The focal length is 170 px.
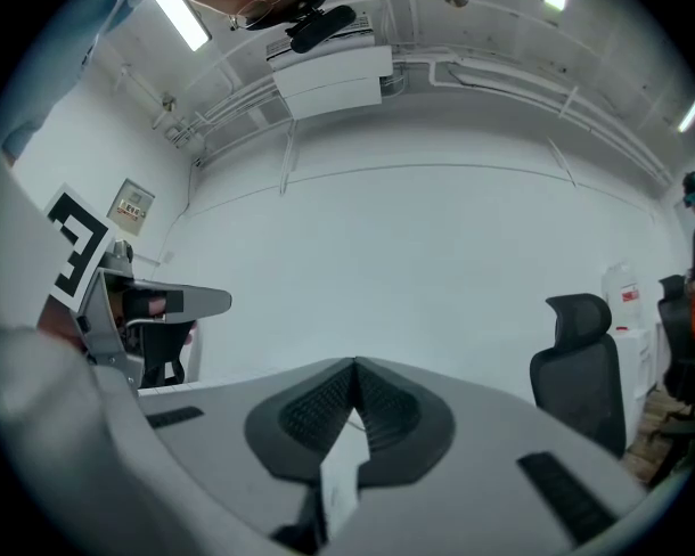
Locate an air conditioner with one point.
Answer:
(330, 82)

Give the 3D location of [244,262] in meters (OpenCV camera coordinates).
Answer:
(-0.744, -0.106, 1.135)

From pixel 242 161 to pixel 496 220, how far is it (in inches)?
97.34

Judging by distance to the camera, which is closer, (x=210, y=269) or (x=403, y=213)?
(x=403, y=213)

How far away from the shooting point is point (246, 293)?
41.69 inches

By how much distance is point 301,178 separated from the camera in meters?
1.220

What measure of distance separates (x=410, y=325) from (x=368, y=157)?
3.892ft

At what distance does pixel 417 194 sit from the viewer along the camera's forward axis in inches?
36.83

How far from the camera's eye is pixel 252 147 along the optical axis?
1612 mm

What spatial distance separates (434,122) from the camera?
3.598 feet

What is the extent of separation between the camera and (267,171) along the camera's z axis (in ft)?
4.499

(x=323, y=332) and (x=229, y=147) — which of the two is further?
(x=229, y=147)

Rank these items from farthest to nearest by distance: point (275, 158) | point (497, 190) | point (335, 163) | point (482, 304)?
point (275, 158)
point (335, 163)
point (497, 190)
point (482, 304)

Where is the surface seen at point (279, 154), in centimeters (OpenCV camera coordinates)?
(-68.3, -121.5, 140.8)

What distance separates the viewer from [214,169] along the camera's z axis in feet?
5.710

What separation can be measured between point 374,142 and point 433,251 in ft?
3.488

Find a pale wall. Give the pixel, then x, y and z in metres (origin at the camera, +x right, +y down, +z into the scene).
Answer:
(423, 247), at (0.401, -0.159, 0.849)

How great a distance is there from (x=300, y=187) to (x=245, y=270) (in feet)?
2.419

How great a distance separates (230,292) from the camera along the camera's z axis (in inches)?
43.43
